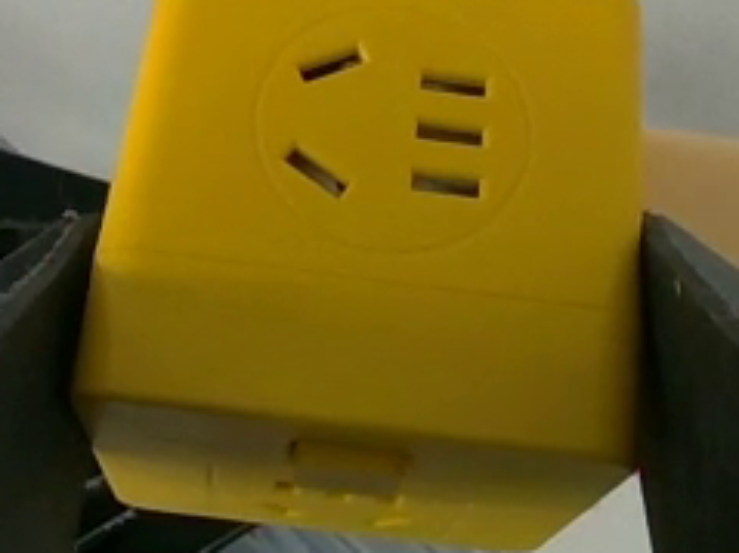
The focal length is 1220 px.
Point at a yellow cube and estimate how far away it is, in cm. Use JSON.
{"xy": [360, 325], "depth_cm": 12.4}
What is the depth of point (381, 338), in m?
0.124
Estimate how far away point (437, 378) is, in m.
0.123
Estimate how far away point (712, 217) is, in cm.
16.3
